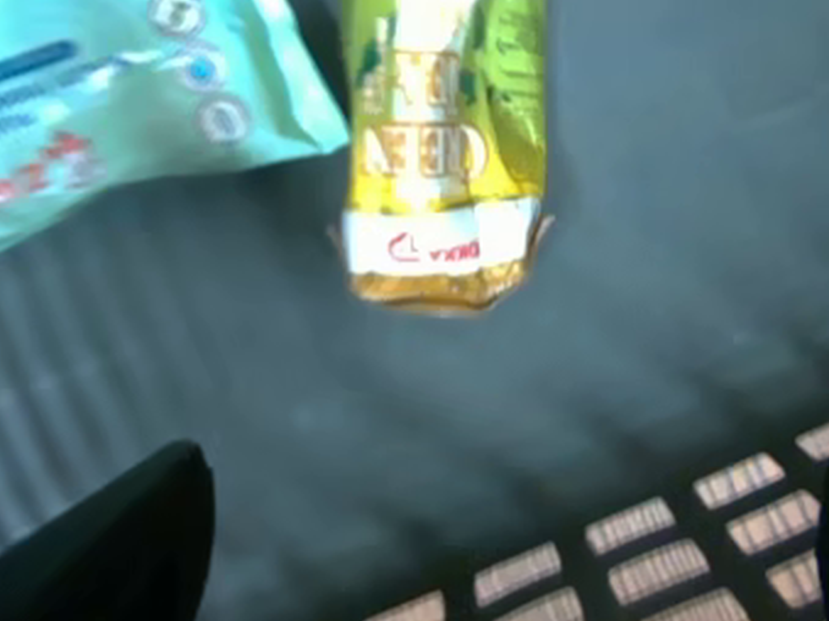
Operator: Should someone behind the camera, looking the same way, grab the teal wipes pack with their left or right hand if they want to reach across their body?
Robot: Right.
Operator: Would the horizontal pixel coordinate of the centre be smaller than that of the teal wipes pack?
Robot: No.
